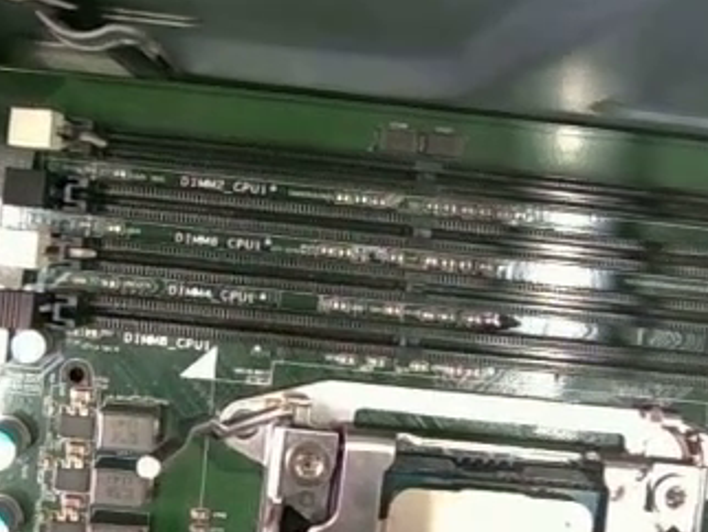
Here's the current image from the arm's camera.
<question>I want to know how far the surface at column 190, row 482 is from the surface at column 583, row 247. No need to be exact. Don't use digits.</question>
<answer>eighty-eight millimetres</answer>
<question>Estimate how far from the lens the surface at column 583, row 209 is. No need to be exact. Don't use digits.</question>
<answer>one hundred seventy-three millimetres</answer>
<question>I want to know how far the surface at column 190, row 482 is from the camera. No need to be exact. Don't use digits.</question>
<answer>one hundred sixty-five millimetres</answer>
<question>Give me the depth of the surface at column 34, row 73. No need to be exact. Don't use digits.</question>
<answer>one hundred fifty-eight millimetres</answer>
